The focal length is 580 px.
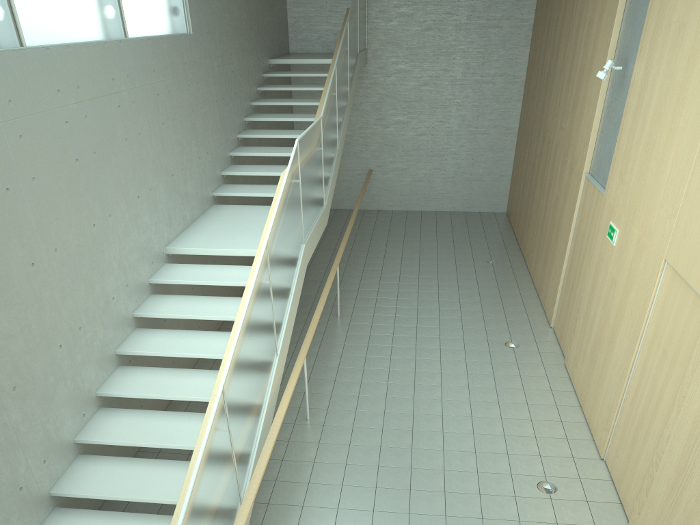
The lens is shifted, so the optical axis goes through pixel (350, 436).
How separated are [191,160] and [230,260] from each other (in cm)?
182

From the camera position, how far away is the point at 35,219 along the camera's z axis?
419 centimetres

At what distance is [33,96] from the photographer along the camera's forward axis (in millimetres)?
4089

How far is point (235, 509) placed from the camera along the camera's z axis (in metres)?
4.22

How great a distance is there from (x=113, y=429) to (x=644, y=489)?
4437 millimetres

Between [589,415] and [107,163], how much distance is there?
17.4ft

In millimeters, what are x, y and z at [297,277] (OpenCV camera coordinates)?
(-537, -1614, 5888)

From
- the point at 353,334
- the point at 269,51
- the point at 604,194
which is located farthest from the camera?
the point at 269,51

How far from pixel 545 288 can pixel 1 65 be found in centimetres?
717

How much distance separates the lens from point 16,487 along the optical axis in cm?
414

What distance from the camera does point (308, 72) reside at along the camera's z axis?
10002 mm

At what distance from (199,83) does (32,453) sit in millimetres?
5254

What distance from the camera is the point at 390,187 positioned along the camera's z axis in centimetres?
1292

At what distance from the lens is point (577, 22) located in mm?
7675

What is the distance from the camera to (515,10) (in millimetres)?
10852

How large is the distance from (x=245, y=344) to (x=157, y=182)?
3.01 m

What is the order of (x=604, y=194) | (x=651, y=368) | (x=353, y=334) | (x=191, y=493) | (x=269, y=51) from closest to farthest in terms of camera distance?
(x=191, y=493) < (x=651, y=368) < (x=604, y=194) < (x=353, y=334) < (x=269, y=51)

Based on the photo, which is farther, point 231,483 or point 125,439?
point 125,439

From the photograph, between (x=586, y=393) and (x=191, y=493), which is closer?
(x=191, y=493)

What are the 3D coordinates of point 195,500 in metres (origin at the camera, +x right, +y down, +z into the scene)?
(-0.90, 0.38, 3.39)

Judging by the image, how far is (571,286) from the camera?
739 cm

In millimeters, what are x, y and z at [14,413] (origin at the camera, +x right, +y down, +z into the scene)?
(-2360, -158, 4079)
